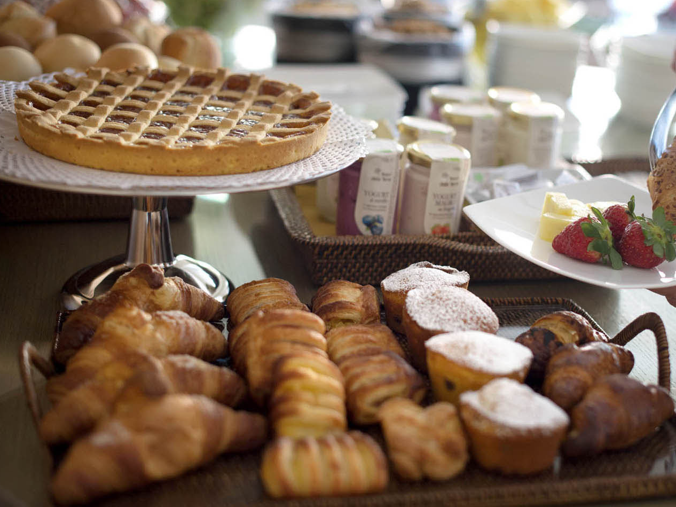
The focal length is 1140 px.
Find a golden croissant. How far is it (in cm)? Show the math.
Position in the image: (154, 445)
Opposite edges: (53, 478), (259, 415)
Size in pixels = √((259 − 53)² + (478 − 415)²) = 215 px
True size ≈ 12.3 cm
Distance = focal length × true size ÷ size in pixels = 1140 × 12.3 ÷ 215 = 65.2 cm
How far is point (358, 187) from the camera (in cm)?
97.3
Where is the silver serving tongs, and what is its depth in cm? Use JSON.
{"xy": [673, 106], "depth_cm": 104.8}
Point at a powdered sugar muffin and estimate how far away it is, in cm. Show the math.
Position in the image: (512, 427)
Opposite edges: (460, 400), (557, 450)
Size in pixels = √((557 − 460)² + (450 − 400)²) = 109 px
True size ≈ 6.5 cm
Distance = focal length × true size ÷ size in pixels = 1140 × 6.5 ÷ 109 = 68.0 cm
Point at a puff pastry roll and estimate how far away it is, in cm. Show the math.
Position in the image: (323, 465)
Opposite edges: (260, 468), (387, 463)
Size in pixels = √((387 − 260)² + (468 − 463)²) = 127 px
True size ≈ 7.3 cm
Distance = focal length × true size ÷ size in pixels = 1140 × 7.3 ÷ 127 = 65.5 cm
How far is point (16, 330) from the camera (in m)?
0.84
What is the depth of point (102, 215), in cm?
105.0
